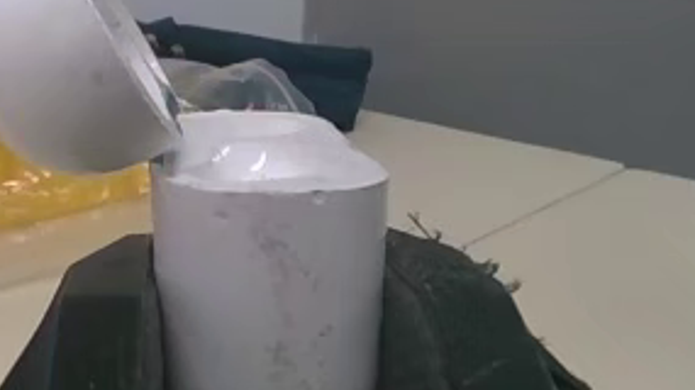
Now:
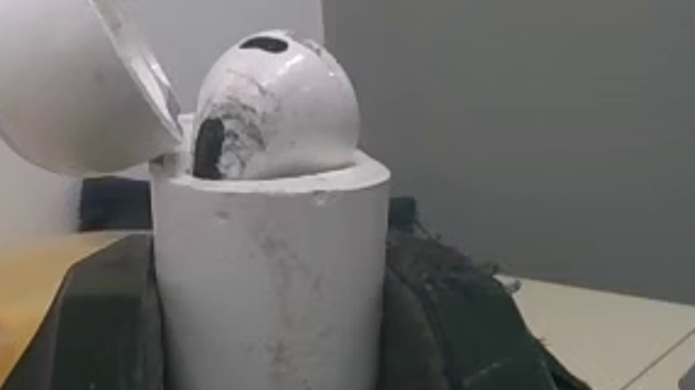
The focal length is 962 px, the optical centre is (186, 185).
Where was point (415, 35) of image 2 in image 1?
out of view
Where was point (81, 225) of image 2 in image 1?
hidden
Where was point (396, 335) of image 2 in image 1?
on the gripper
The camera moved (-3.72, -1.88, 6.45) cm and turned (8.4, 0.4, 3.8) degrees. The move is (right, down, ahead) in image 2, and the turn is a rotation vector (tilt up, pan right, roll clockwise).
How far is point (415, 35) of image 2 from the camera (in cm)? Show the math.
In image 1: out of view, so can't triangulate
Depth by eye ≈ 87.6 cm
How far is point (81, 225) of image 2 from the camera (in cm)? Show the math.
In image 1: hidden, so can't triangulate
Depth by eye ≈ 76.6 cm
